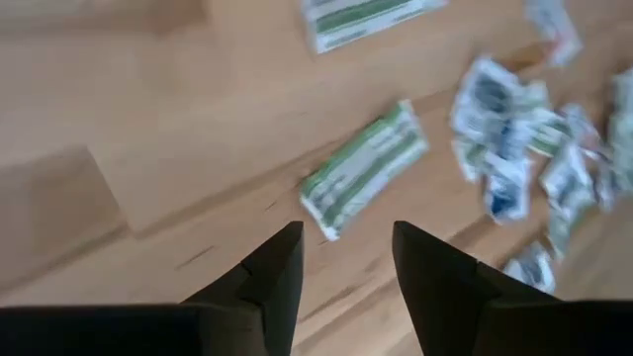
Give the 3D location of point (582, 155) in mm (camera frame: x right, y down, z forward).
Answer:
(242, -23, 297)

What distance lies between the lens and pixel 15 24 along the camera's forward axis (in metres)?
0.111

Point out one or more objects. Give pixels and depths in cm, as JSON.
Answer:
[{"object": "green-and-white strip packet", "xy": [365, 168], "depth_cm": 18.5}]

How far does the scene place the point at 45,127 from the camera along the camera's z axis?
0.386ft

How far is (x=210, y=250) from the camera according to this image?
0.151 m

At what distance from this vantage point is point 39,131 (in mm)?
117

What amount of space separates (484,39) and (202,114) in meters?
0.198

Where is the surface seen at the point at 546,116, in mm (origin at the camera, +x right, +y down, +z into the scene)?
(184, -52, 261)

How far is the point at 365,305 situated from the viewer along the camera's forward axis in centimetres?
19.9

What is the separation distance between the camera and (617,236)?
35.5 centimetres

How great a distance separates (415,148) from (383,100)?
0.038 metres

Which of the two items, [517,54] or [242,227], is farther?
[517,54]

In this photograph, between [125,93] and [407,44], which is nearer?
[125,93]

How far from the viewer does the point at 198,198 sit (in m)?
0.146

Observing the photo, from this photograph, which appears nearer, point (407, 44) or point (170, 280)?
point (170, 280)

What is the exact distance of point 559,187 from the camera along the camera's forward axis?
280 millimetres

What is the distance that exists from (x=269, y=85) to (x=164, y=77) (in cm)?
4.6

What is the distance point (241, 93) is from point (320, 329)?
137 millimetres
